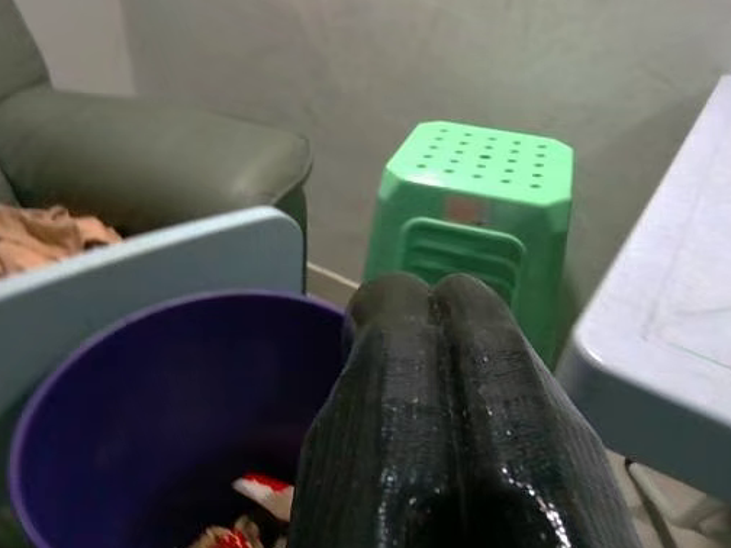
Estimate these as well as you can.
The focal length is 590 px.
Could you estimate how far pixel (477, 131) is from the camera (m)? 0.931 meters
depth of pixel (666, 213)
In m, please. 0.392 meters
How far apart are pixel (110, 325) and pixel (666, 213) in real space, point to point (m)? 0.462 meters
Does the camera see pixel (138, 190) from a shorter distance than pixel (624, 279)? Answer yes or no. No
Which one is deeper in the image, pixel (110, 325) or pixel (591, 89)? Pixel (591, 89)
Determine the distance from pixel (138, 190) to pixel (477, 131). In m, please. 0.528 meters
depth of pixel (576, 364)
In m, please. 0.267 meters
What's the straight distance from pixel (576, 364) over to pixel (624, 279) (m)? 0.076 meters
